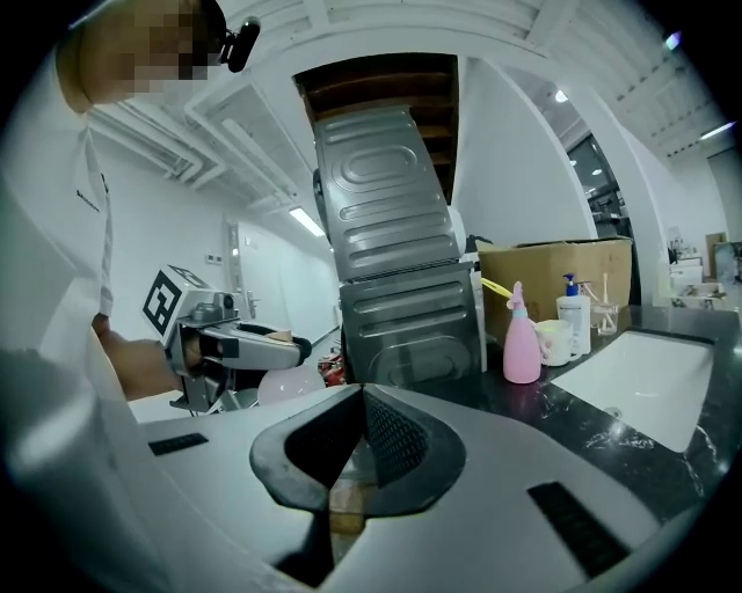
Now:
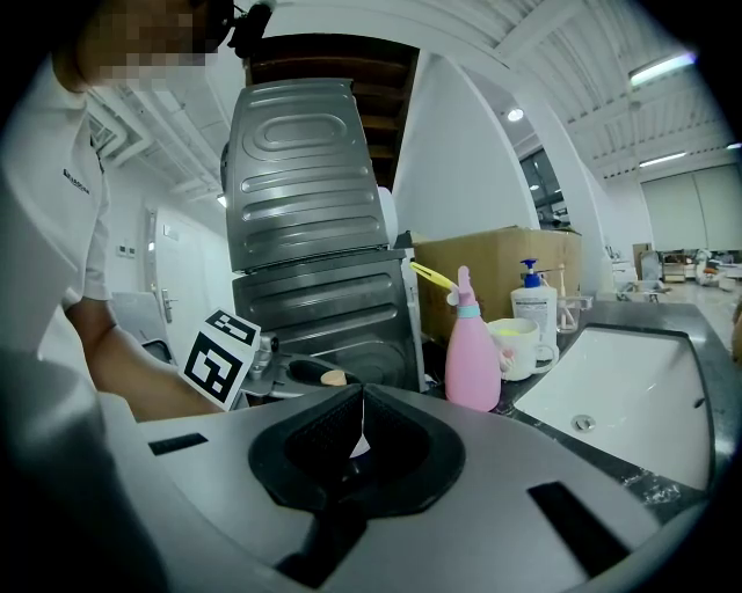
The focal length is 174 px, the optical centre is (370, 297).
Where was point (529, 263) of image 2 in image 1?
[569, 277]
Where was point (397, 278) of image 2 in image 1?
[466, 285]
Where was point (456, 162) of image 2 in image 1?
[512, 166]
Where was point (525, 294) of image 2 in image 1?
[566, 301]
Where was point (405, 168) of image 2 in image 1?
[462, 172]
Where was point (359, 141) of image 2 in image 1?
[428, 168]
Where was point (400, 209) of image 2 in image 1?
[463, 214]
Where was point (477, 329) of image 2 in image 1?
[525, 326]
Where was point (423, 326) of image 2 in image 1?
[487, 324]
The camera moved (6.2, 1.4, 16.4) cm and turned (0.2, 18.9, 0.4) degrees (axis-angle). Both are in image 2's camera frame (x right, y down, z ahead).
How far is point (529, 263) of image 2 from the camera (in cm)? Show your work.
Match in image 1: (569, 277)
Lens distortion: too large to triangulate
Depth by eye ≈ 27.1 cm
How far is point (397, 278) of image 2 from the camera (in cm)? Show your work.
Match in image 1: (466, 285)
Lens distortion: small
With the camera's turn undone = (466, 285) rotated by (-0.2, -18.9, -0.4) degrees = (401, 287)
Disparity in y = 287 - 278 = 9 px, too small to triangulate
Depth by eye ≈ 54.2 cm
